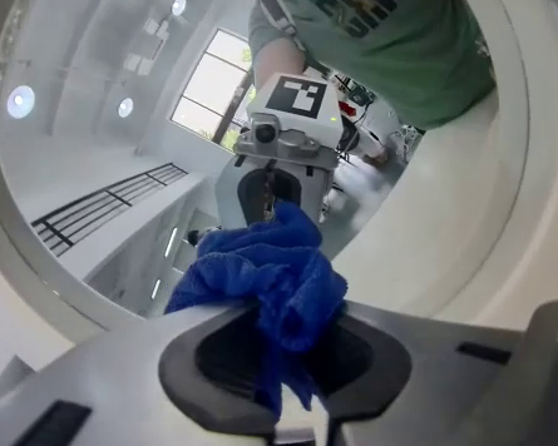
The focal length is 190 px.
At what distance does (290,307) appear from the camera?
8.4cm

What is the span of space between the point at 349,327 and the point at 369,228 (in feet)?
1.67

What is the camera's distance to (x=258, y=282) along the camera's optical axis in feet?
0.31

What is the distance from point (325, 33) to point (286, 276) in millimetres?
551

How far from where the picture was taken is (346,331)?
0.07m

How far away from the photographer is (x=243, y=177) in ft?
0.48

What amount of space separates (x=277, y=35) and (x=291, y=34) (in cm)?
4.0

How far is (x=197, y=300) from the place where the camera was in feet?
0.31

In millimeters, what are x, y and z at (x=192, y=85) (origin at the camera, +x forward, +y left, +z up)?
(3825, 2228, 3462)

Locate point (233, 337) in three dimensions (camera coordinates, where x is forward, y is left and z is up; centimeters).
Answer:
(7.9, 2.0, -5.3)

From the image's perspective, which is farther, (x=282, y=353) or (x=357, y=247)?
(x=357, y=247)

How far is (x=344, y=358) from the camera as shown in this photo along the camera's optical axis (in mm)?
77

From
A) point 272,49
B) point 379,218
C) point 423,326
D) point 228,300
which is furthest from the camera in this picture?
point 379,218

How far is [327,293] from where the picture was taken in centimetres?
9.0

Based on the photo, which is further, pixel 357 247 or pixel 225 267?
pixel 357 247

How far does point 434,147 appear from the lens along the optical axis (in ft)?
1.30

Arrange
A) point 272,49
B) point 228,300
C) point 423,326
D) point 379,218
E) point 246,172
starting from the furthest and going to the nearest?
point 379,218, point 272,49, point 246,172, point 228,300, point 423,326

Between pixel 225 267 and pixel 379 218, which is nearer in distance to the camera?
pixel 225 267

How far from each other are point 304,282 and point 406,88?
54.8 centimetres

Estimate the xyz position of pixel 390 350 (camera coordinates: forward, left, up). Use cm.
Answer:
(5.7, -4.0, -4.7)

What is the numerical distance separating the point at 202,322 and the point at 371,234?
0.52 m

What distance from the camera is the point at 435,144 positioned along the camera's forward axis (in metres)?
0.40
